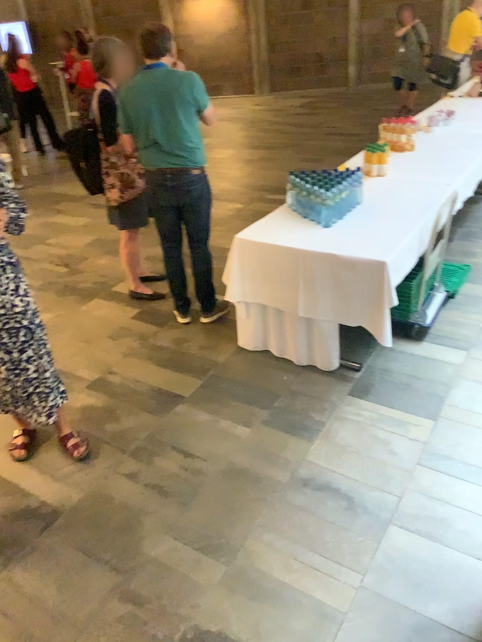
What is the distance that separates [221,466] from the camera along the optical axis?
2.44 m

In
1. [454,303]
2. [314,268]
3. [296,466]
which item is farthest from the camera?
[454,303]

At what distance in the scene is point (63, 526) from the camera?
2.23m

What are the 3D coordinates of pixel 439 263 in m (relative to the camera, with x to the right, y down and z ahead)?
(1.45, -0.37, 3.88)

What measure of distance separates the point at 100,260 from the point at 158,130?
193 cm

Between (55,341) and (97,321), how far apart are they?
1.05 ft

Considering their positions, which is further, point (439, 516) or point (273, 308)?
point (273, 308)

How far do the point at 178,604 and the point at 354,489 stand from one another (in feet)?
2.77

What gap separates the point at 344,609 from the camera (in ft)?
5.96

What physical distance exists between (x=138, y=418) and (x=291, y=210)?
1429 mm

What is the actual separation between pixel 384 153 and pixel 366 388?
78.1 inches

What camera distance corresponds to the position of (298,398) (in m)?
2.81

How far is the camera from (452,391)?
275 cm

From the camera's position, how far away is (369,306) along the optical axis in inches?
104

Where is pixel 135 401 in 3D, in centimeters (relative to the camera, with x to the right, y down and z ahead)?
(-57, 48, 291)

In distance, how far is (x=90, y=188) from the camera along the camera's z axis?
3.36 metres

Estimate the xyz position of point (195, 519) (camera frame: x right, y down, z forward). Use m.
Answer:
(-0.18, 0.85, 2.20)

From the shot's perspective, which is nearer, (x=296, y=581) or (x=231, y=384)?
(x=296, y=581)

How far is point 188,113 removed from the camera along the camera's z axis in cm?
299

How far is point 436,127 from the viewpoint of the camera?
453 centimetres

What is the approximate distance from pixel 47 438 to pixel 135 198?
1.52 meters

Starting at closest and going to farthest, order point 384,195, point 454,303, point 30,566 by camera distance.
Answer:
point 30,566, point 384,195, point 454,303

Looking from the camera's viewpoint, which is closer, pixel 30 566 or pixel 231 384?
pixel 30 566
